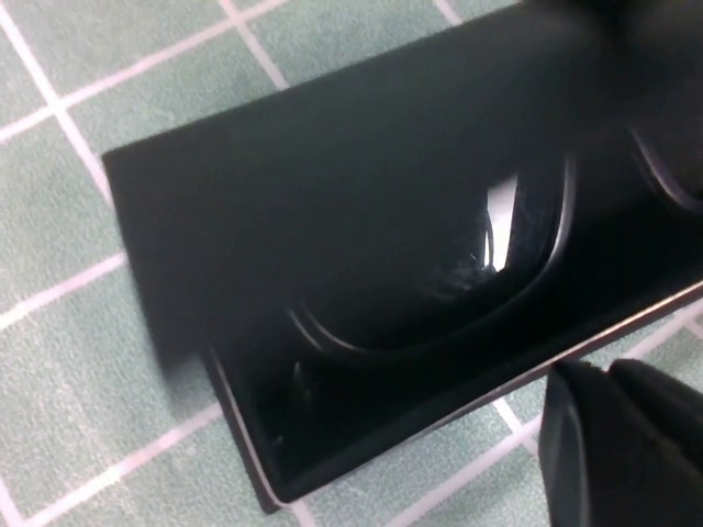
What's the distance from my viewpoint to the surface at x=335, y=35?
0.20 m
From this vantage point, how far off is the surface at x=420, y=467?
0.16 m
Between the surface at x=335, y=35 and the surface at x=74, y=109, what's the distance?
0.08 m
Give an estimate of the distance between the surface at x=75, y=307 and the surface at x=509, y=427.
0.11 m
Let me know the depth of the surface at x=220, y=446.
0.16 m
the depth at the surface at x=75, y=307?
0.17 m
